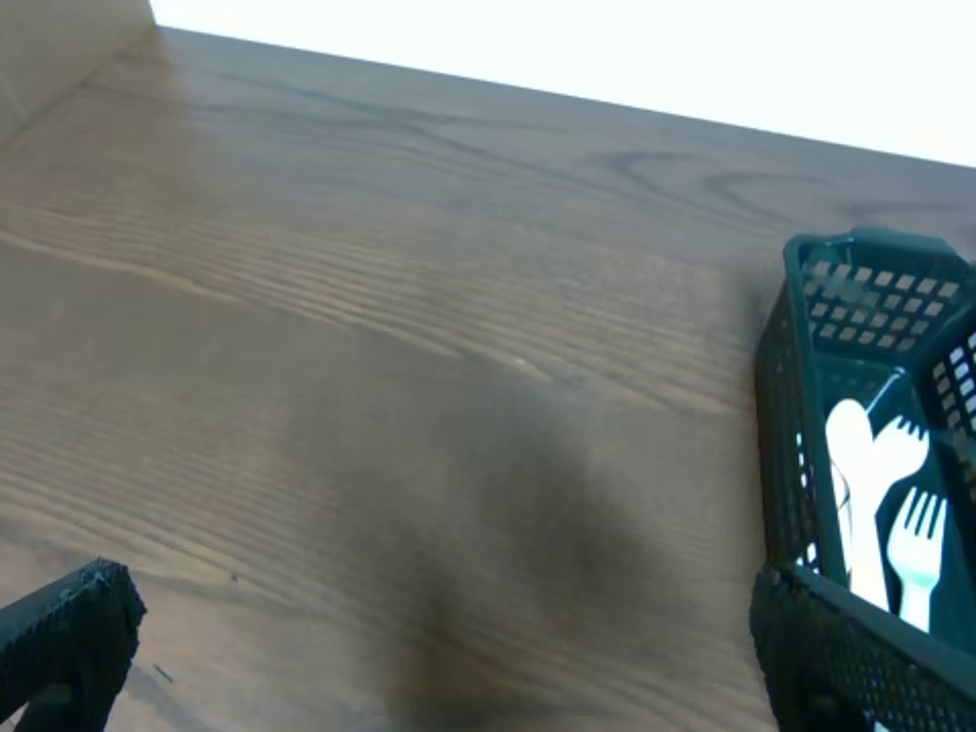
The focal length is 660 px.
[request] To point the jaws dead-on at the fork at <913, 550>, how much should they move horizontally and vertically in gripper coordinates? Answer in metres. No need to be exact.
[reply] right by 0.25 metres, down by 0.17 metres
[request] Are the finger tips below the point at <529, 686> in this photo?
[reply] no
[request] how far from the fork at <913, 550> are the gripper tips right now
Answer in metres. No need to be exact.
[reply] 0.36 metres
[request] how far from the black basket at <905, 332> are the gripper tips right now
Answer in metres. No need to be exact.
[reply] 0.44 metres
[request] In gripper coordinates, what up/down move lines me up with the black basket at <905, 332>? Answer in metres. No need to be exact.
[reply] down by 0.09 metres
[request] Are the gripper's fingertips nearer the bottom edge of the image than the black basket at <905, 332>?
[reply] yes
